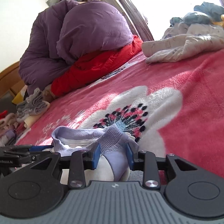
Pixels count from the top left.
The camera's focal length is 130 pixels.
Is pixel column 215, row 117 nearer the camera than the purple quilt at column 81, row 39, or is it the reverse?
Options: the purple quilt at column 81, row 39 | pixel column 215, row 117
pixel column 215, row 117

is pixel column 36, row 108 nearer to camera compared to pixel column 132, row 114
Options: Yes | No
No

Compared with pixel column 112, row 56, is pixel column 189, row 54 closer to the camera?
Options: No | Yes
Yes

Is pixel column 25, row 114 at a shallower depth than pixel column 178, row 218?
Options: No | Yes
No

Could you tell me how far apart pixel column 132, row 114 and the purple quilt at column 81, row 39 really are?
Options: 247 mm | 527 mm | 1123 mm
527 mm

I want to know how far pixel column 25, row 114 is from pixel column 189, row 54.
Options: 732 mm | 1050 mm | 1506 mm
732 mm

